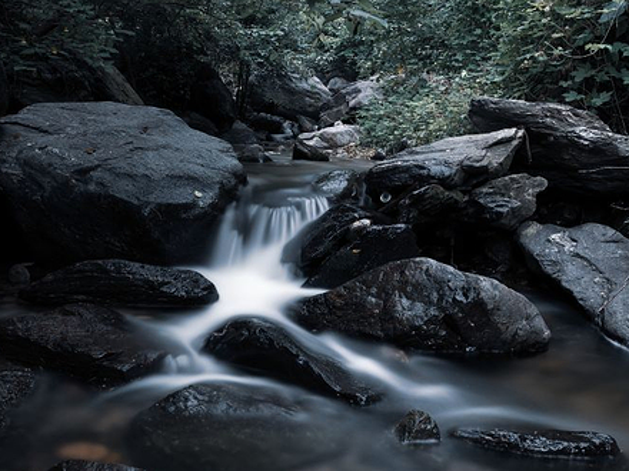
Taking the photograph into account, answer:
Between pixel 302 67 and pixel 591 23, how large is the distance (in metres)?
7.72

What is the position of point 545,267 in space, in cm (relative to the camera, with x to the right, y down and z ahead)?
(216, 30, 599)

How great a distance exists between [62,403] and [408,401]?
2.19 meters

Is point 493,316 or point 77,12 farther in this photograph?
point 77,12

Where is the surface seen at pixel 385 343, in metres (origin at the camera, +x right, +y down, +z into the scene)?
(0.54, 0.82, 4.84)

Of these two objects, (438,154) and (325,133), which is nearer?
(438,154)

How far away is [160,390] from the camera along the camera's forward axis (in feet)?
13.4

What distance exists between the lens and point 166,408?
3663 millimetres

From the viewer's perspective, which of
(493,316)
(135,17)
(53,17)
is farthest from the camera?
(135,17)

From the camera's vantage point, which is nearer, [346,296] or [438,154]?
[346,296]

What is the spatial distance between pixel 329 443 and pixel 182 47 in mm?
10779

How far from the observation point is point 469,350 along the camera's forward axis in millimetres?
4807

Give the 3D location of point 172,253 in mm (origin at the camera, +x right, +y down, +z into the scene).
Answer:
(-1335, 168, 5903)

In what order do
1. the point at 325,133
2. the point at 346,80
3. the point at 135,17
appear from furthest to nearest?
the point at 346,80 → the point at 325,133 → the point at 135,17

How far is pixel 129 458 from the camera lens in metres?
3.25

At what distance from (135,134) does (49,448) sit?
13.5ft

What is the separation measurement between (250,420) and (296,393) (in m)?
0.49

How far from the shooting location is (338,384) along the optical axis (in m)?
4.08

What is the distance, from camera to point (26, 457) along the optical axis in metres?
3.21

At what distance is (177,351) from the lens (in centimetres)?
457

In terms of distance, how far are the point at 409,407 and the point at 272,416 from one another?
95 centimetres

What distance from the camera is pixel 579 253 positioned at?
5976 mm

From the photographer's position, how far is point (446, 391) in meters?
4.33
